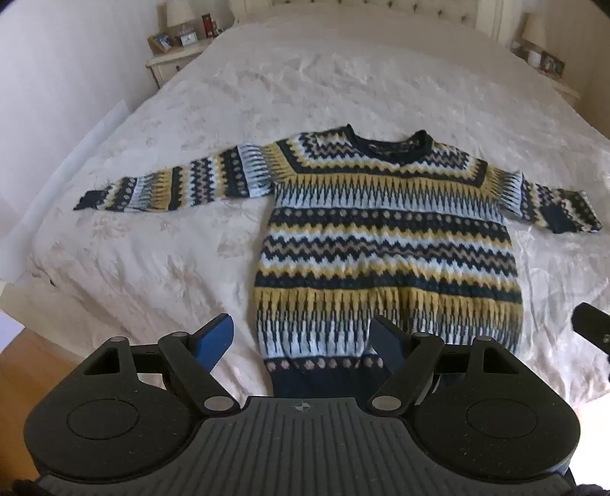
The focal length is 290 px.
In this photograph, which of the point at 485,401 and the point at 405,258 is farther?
the point at 405,258

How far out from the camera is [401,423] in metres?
0.053

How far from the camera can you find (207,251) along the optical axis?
0.393m

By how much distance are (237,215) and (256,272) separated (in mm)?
110

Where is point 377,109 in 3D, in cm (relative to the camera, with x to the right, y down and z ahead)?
(17.5, -33.8, 58.1)

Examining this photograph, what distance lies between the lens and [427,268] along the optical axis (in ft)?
1.127

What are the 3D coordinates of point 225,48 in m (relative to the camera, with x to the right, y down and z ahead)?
(-0.343, -0.928, 0.991)

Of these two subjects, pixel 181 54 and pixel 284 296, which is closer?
pixel 284 296

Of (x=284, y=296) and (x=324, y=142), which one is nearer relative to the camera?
(x=284, y=296)

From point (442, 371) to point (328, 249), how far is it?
0.304m

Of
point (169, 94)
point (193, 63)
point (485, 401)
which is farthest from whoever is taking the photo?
point (193, 63)

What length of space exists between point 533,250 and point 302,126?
1.639ft

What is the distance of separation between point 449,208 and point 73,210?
709 millimetres

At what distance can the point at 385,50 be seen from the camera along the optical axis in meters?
0.843

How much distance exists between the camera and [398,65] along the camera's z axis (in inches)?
29.71

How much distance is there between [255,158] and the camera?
1.592ft

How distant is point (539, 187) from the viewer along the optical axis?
1.367 feet

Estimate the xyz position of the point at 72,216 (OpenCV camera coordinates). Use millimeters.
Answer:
(-466, -80, 433)

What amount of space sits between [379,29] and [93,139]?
5.012ft

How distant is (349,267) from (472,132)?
0.471 metres

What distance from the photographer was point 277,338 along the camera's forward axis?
32.4 centimetres

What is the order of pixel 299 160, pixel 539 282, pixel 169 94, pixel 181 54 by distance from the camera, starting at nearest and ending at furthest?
pixel 539 282 → pixel 299 160 → pixel 169 94 → pixel 181 54

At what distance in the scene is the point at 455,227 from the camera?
38.3cm
